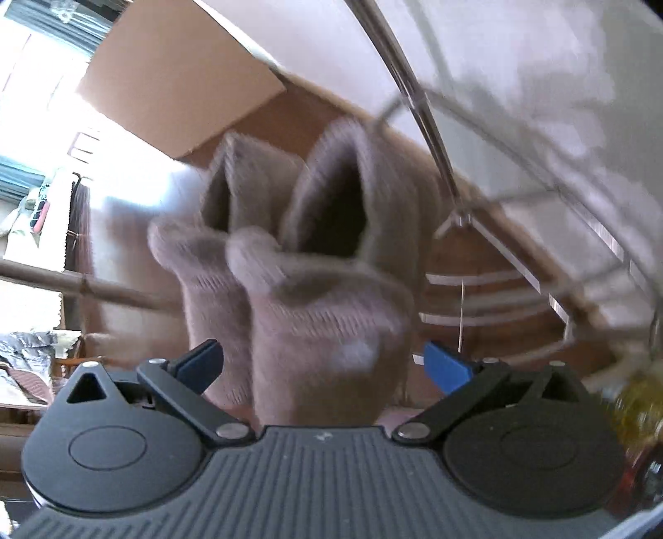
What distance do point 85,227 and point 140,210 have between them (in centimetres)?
140.8

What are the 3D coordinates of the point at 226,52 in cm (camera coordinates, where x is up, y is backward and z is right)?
(73.9, -81.0, -34.6)

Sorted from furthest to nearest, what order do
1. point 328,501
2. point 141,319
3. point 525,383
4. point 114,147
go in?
point 114,147, point 141,319, point 525,383, point 328,501

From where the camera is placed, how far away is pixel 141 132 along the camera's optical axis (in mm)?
1125

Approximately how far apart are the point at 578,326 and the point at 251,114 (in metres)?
1.386

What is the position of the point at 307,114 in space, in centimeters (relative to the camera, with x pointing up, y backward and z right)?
(58.8, -105.1, -8.1)

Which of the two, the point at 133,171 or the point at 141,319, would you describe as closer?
the point at 141,319

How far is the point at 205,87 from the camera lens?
0.946 m

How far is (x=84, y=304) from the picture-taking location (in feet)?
6.520

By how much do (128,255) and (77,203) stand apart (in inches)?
87.46

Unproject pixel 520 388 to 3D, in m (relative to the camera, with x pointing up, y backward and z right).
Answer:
(-0.033, -0.072, 0.055)

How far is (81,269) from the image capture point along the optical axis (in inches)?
86.03

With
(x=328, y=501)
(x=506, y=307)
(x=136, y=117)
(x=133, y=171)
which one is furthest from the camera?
(x=133, y=171)

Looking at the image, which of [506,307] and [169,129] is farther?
[169,129]

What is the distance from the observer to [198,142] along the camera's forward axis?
1258 millimetres

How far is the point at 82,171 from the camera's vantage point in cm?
291.7

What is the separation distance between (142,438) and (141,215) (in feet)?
6.295

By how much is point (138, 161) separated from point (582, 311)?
8.216 ft

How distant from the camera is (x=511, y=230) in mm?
613

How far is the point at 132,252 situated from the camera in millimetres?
1570

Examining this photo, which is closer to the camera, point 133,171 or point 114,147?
point 133,171

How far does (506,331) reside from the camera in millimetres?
629

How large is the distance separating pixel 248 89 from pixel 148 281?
3.467 ft
